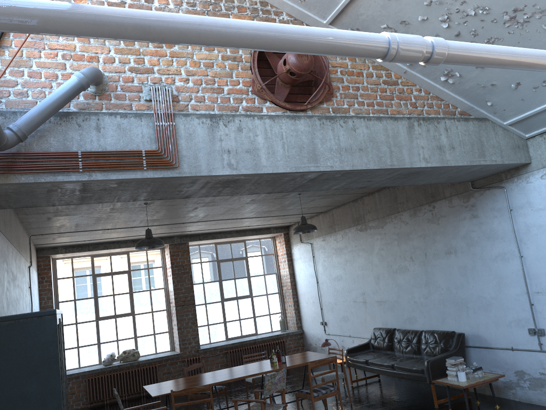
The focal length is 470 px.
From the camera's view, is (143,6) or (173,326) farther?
(173,326)

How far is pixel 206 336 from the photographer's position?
13.5 m

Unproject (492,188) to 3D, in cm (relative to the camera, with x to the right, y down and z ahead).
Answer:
(343, -25, 736)

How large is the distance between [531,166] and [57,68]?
6206 millimetres

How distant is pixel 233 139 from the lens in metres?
5.01

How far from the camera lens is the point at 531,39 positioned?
5.13 metres

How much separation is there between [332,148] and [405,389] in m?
5.53

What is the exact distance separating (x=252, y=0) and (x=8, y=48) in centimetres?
269

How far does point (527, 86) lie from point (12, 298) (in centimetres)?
710

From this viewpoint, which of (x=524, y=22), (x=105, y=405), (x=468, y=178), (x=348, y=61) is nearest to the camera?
(x=524, y=22)

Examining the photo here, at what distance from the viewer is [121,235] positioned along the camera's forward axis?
448 inches

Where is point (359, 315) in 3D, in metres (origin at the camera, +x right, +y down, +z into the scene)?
(2.01, 2.58, 11.03)

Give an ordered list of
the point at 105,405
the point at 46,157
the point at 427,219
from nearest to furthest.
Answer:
1. the point at 46,157
2. the point at 427,219
3. the point at 105,405

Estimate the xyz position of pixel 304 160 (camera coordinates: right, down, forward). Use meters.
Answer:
(0.35, -0.49, 5.29)

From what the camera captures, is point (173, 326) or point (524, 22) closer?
point (524, 22)

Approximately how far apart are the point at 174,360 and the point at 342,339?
4.37m

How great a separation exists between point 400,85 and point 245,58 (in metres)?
2.15

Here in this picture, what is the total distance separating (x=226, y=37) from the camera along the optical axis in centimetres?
156

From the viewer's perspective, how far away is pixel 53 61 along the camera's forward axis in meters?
4.56

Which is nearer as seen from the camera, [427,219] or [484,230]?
[484,230]

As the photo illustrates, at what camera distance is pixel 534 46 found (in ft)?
17.1

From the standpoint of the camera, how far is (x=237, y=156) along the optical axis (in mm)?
4983

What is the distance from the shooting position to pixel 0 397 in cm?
332
